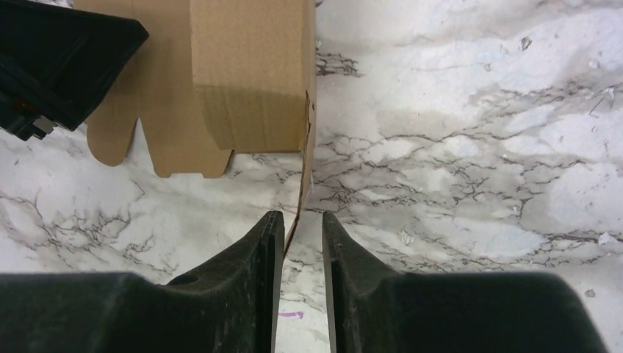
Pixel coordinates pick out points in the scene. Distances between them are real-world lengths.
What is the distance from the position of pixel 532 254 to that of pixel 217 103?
21.6 cm

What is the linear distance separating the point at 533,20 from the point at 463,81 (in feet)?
0.17

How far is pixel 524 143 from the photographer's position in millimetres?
203

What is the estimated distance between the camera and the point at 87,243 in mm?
271

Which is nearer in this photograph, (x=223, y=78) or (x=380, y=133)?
(x=223, y=78)

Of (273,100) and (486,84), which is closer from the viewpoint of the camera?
(273,100)

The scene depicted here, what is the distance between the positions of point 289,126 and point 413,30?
12.0cm

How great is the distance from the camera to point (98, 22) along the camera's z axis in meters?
0.19

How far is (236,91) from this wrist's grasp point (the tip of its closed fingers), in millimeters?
63

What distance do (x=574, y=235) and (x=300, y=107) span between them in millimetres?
197

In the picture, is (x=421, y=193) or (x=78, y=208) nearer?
(x=421, y=193)

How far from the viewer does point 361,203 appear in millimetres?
226

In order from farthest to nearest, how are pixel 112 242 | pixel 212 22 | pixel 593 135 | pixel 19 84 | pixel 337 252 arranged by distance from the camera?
1. pixel 112 242
2. pixel 593 135
3. pixel 19 84
4. pixel 212 22
5. pixel 337 252

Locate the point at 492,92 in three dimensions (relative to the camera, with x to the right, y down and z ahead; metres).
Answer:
(0.115, -0.055, 0.203)

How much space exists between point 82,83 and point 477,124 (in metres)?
0.24

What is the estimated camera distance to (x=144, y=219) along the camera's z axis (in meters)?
0.26

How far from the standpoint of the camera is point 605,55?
7.50 inches

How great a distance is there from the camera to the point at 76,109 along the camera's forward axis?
7.17 inches

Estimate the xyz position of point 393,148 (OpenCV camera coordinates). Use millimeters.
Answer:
(55, -21, 218)

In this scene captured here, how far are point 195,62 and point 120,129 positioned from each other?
6.55 inches

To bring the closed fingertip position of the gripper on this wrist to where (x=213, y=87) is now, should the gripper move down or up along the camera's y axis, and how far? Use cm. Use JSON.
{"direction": "up", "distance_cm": 5.6}

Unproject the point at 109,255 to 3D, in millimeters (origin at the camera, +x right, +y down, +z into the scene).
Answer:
(-173, 66, 268)

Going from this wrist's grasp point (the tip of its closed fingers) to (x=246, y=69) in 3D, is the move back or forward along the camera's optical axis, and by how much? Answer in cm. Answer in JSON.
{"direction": "back", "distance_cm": 2.1}

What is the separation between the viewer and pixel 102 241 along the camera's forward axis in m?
0.27

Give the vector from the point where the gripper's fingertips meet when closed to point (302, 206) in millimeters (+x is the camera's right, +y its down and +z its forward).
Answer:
(-3, 1, 81)

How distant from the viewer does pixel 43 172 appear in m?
0.27

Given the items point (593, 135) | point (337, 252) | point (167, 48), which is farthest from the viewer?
point (167, 48)
